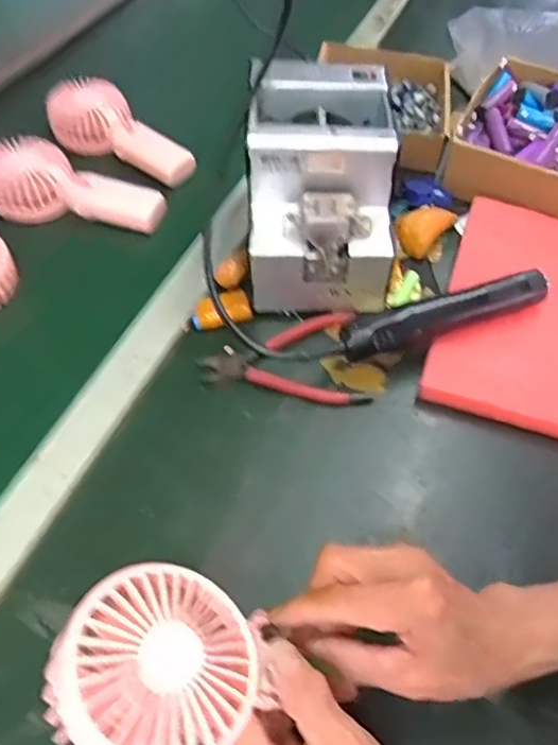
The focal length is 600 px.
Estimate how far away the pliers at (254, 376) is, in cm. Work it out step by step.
Opposite edges: (199, 362), (372, 400)
Real size parallel to the image plane ≈ 15.8 cm
Size in the image = sqrt((372 - 199)^2 + (400 - 362)^2) = 177 px
Depth = focal length * real size / size in the image = 600 * 15.8 / 177 = 53.6 cm
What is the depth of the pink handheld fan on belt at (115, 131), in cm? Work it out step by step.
Opposite edges: (56, 84), (173, 188)
Real size parallel to the image plane ≈ 17.6 cm
Size in the image = sqrt((173 - 56)^2 + (188 - 84)^2) = 157 px
Depth = focal length * real size / size in the image = 600 * 17.6 / 157 = 67.3 cm
